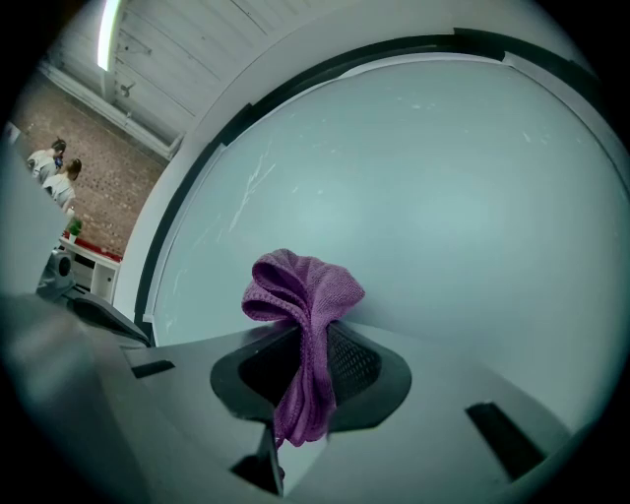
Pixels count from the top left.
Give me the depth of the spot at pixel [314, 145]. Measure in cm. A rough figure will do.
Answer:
24 centimeters
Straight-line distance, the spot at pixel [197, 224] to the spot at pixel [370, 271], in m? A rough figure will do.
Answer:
0.59 meters
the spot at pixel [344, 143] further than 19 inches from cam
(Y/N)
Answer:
N
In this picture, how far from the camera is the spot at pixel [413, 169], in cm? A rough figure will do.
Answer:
13 centimeters
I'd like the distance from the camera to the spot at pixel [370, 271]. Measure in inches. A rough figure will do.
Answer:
5 inches
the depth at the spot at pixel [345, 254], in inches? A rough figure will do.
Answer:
6 inches
